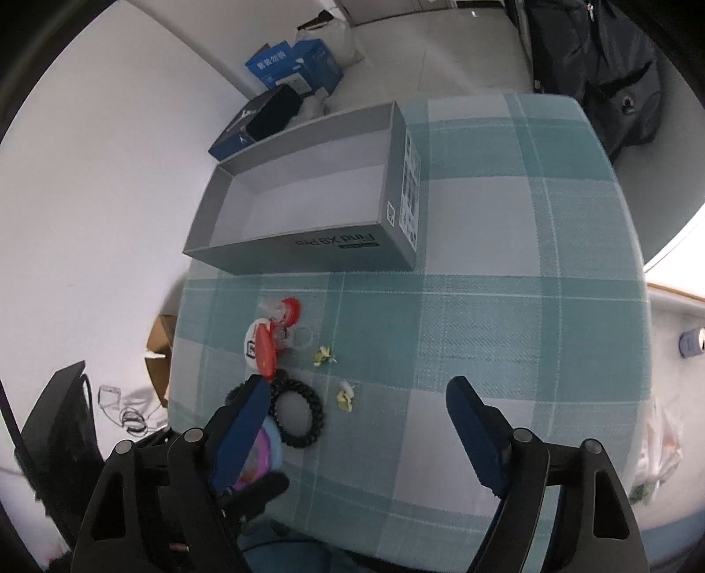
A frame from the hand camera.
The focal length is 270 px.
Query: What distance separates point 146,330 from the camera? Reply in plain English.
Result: From where the picture was taken, point 146,330 is about 74.9 cm away.
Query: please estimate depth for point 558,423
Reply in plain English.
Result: The camera is separated from point 558,423 by 11.0 cm.
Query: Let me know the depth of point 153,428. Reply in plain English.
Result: The camera's distance to point 153,428 comes out to 74.0 cm.
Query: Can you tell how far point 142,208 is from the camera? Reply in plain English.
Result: From the lens, point 142,208 is about 66.9 cm away.
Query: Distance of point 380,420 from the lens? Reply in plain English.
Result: The estimated depth of point 380,420 from the camera is 15.8 cm.
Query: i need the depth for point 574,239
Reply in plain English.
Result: Along the camera's viewing axis, point 574,239 is 12.7 cm out.
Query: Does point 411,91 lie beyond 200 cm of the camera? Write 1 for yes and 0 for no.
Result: 0
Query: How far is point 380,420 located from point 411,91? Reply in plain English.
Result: The real-world distance between point 380,420 and point 411,91 is approximately 113.3 cm.
